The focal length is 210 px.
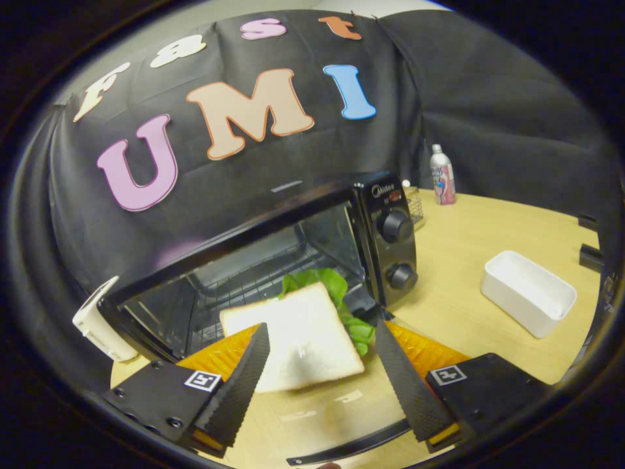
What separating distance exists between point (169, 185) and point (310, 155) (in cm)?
47.1

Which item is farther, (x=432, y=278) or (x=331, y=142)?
(x=331, y=142)

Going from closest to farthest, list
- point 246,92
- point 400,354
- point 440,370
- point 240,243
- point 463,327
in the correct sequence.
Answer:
point 440,370, point 400,354, point 240,243, point 463,327, point 246,92

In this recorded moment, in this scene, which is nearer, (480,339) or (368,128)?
(480,339)

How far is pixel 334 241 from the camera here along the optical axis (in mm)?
291

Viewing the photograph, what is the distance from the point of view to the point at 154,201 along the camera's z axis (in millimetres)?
529

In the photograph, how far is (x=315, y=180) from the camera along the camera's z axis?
698mm

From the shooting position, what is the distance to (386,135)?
737 mm

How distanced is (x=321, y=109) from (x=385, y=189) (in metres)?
0.63

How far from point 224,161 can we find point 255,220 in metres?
0.53

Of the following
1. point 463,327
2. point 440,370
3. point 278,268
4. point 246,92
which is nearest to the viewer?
point 440,370

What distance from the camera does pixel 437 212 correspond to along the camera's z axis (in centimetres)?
52.0

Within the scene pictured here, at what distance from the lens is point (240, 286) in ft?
1.19

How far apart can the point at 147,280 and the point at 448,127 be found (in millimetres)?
1194

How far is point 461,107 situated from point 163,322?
1.27 metres

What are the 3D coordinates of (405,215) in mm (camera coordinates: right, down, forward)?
(99, -23, 211)

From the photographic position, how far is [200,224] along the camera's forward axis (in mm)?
606

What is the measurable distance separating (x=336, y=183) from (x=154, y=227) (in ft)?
2.06

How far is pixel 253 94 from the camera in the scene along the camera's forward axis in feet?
1.75

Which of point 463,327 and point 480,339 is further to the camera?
point 463,327

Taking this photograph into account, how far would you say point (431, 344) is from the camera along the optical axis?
3.53 inches

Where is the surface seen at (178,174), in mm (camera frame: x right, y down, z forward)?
(-413, -213, 537)

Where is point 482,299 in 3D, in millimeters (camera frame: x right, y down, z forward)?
(237, 103, 215)
